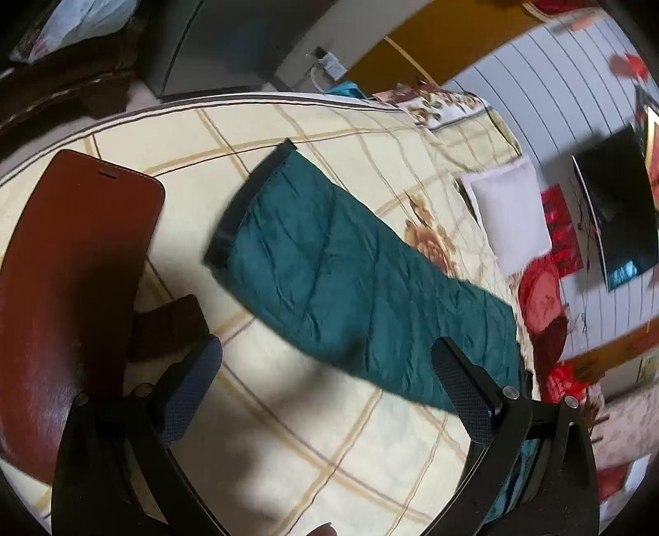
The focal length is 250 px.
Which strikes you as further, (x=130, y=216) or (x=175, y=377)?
(x=130, y=216)

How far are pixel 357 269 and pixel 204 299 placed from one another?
3.90 inches

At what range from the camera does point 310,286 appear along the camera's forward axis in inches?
5.66

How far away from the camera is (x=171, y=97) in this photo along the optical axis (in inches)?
26.33

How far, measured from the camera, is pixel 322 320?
5.53 inches

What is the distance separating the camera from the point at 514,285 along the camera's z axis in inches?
36.15

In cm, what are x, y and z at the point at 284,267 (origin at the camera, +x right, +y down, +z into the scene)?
(-2.3, -0.1, 13.6)

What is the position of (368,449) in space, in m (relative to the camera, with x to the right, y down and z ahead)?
(0.030, 0.128, 0.147)

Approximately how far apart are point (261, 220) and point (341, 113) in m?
0.261

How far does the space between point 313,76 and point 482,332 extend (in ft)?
4.534

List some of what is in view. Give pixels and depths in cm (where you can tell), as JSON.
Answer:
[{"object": "bed sheet", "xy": [312, 445], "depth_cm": 12.6}, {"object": "brown leather headboard-like panel", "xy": [61, 288]}]

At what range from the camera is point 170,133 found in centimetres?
13.6

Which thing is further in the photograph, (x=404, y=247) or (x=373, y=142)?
(x=373, y=142)

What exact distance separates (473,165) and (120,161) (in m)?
0.857

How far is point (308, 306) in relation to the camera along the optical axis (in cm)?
13.8

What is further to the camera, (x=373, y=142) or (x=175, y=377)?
(x=373, y=142)

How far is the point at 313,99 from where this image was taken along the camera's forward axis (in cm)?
27.7

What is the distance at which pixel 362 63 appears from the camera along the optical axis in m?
0.894
